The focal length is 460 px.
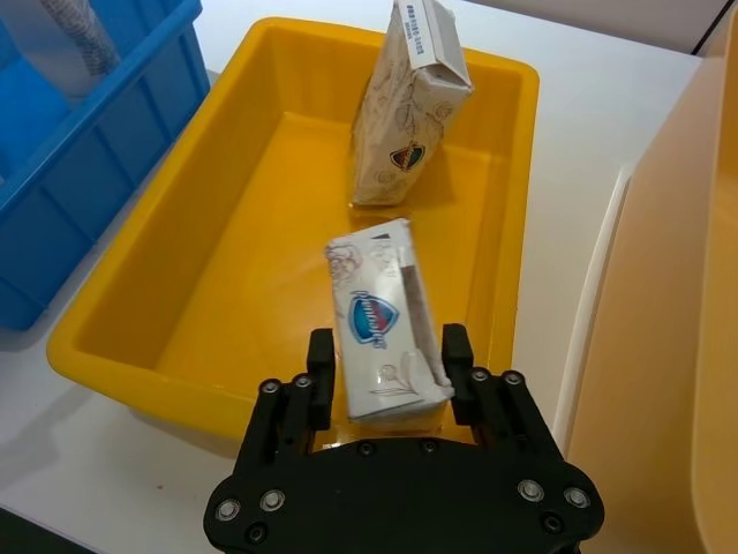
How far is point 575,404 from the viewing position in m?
0.250

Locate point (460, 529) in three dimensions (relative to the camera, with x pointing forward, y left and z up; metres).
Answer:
(0.094, -0.019, -0.053)

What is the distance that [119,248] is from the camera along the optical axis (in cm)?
19.7

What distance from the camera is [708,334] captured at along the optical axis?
10.51 inches

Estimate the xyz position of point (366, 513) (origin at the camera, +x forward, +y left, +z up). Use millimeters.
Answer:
(98, 1, -51)

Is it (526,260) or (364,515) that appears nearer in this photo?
(364,515)

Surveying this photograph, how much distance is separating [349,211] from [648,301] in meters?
0.179

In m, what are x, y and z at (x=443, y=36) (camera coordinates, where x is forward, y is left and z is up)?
(0.222, -0.036, 0.118)

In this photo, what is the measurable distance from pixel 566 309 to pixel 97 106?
294 mm

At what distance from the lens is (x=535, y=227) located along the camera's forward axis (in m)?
0.305

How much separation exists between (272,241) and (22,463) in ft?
0.561

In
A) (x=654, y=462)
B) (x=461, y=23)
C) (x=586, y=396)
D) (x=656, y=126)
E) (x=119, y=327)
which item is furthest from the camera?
(x=461, y=23)

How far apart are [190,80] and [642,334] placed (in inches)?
12.69

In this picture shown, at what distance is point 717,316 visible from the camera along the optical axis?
27.3 cm

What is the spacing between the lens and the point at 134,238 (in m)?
0.200

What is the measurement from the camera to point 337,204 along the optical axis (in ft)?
0.988

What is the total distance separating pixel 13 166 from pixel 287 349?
0.239 m

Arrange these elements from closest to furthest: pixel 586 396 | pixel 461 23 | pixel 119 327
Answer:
pixel 119 327 < pixel 586 396 < pixel 461 23

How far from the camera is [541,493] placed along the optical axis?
4.01 inches

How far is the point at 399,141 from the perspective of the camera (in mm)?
245

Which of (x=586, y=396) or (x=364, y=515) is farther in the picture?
(x=586, y=396)

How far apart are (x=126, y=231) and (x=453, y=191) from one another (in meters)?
0.203

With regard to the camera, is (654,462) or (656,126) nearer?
(654,462)
